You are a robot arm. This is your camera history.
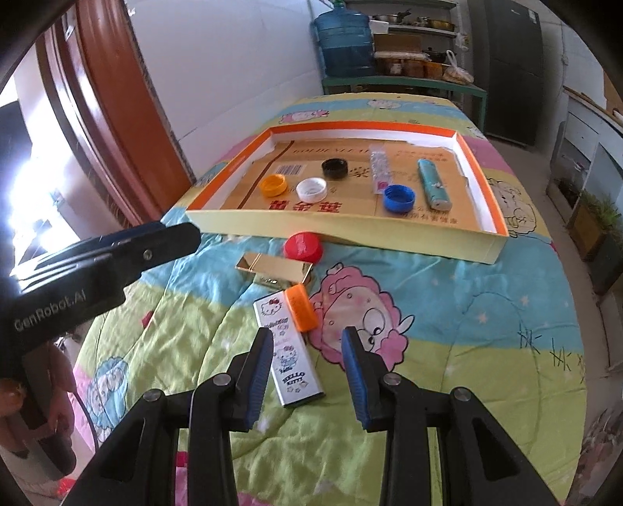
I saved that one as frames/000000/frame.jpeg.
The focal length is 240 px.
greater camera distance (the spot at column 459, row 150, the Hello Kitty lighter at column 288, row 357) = the spot at column 459, row 150
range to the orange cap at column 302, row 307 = 15.2 cm
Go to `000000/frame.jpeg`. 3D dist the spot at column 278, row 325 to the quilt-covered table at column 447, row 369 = 11.3 cm
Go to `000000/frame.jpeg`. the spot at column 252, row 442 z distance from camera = 11.6 cm
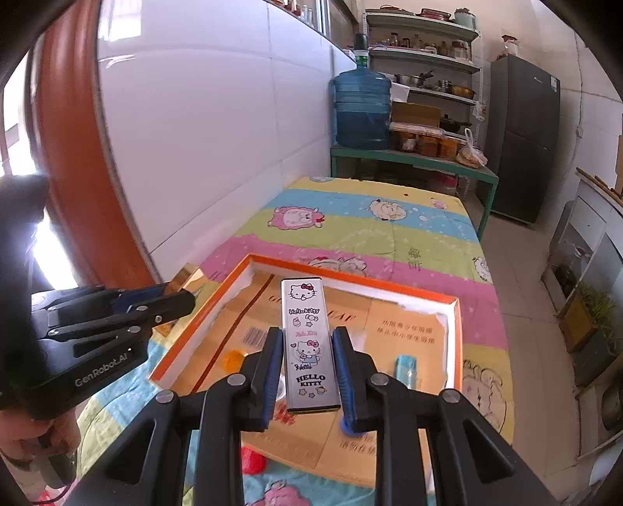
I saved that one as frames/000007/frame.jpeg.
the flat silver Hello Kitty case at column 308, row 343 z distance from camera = 11.6 cm
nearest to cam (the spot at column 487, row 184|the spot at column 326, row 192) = the spot at column 326, row 192
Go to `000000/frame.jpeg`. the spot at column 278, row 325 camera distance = 15.2 cm
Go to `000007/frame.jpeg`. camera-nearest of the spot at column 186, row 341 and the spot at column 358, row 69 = the spot at column 186, row 341
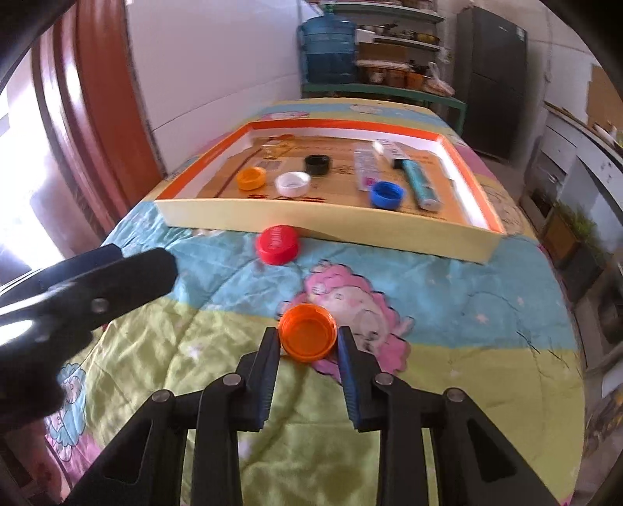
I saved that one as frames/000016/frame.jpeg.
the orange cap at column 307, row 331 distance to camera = 12.1 cm
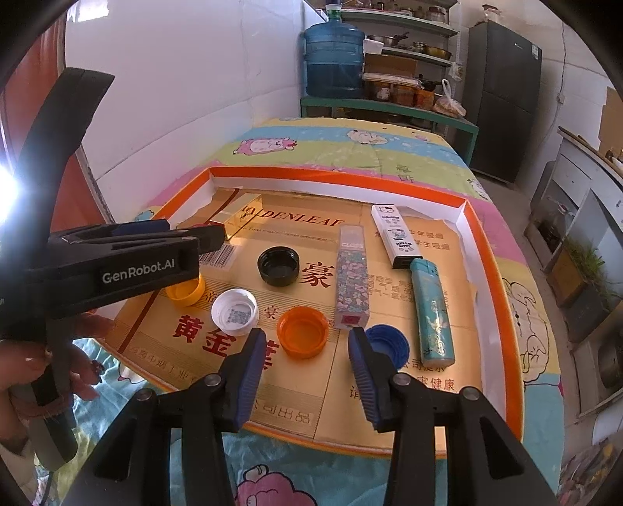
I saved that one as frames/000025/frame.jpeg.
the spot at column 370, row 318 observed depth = 15.2 cm
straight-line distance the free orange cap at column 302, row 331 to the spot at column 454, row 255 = 15.2 cm
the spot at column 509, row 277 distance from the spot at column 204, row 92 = 54.7 cm
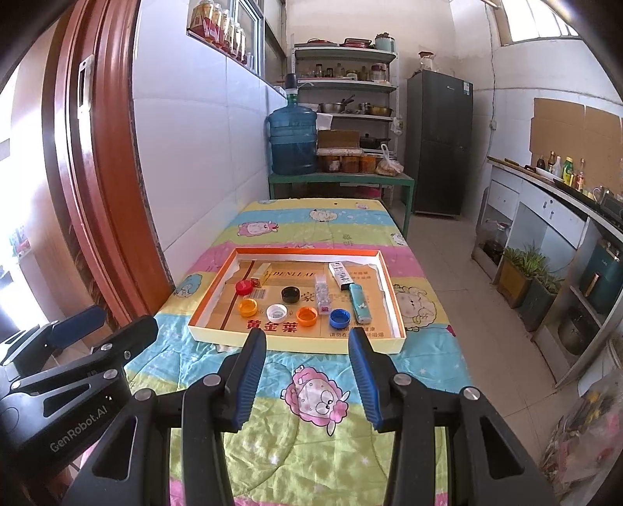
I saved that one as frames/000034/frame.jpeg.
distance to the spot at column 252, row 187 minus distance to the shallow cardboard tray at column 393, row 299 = 61.3 cm
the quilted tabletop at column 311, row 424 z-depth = 22.3 cm
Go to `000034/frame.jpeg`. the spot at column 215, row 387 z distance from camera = 7.3 cm
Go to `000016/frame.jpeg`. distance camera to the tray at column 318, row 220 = 16.6 cm
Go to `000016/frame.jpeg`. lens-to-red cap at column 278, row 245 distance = 16.3 cm
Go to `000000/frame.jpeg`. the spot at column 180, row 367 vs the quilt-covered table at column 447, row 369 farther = the spot at column 180, row 367
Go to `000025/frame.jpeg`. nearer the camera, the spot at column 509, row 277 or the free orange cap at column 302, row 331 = the free orange cap at column 302, row 331
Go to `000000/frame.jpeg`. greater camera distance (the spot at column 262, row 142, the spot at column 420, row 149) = the spot at column 262, row 142
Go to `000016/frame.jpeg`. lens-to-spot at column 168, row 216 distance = 19.7 cm
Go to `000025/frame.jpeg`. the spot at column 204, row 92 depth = 32.5 cm
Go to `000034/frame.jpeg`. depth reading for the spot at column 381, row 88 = 173.6 cm
